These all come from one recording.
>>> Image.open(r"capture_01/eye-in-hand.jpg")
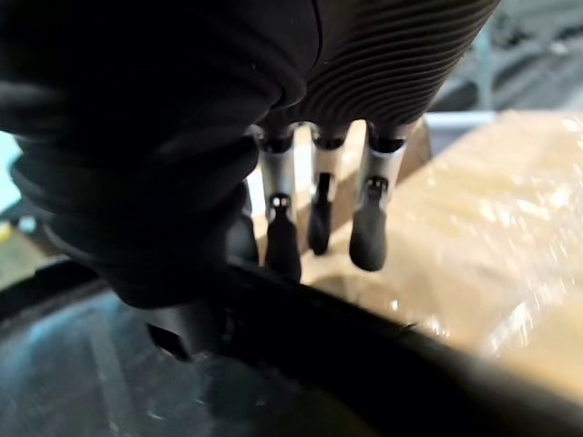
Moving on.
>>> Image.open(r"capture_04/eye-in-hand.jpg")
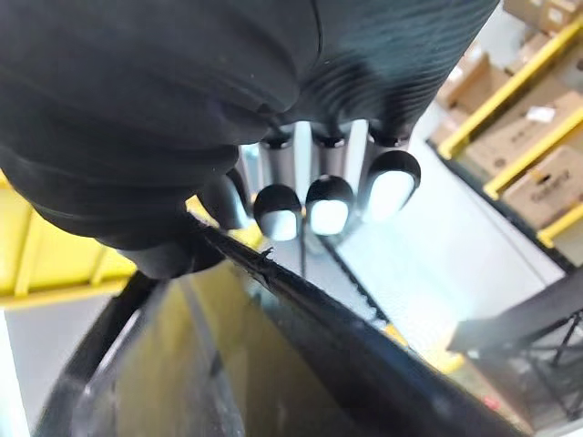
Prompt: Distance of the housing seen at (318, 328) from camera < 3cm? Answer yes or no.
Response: no

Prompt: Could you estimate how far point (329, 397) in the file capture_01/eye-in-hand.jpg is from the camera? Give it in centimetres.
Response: 9.9

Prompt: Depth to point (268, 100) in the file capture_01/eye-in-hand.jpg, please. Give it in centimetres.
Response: 6.1

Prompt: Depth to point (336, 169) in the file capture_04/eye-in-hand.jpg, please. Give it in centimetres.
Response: 12.4

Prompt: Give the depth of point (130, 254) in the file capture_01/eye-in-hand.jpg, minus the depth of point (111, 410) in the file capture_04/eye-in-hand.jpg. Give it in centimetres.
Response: -4.2

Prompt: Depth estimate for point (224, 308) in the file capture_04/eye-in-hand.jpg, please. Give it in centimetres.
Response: 7.8

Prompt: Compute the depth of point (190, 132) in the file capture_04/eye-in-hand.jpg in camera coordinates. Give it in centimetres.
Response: 5.6

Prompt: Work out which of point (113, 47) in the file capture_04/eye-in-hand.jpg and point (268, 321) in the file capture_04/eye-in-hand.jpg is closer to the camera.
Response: point (113, 47) in the file capture_04/eye-in-hand.jpg

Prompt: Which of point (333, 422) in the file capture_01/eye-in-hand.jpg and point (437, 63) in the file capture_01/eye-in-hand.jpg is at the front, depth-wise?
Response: point (437, 63) in the file capture_01/eye-in-hand.jpg

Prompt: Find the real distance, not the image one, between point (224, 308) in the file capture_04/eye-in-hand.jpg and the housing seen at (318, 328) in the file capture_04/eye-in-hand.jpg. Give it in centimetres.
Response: 3.4

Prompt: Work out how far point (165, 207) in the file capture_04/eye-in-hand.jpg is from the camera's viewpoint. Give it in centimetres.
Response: 7.3

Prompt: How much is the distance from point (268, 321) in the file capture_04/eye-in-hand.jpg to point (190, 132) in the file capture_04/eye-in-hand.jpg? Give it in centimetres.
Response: 4.5

